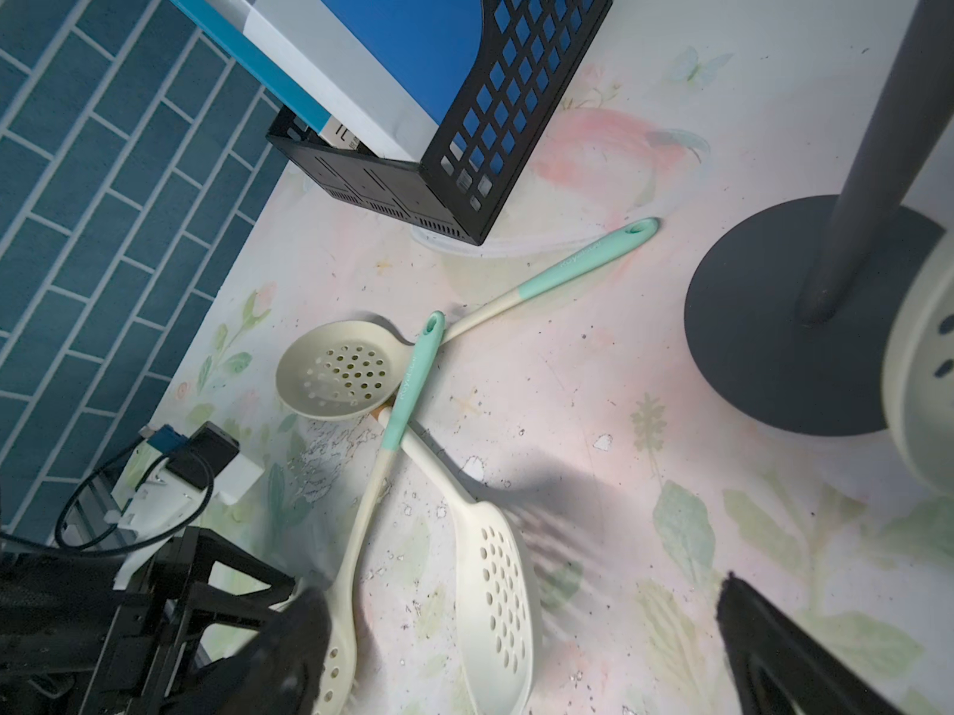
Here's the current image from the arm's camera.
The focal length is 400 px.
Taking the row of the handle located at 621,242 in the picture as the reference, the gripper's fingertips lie below it.
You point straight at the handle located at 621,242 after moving 7.7cm to the right and 3.5cm up.
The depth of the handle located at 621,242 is 29.4cm.
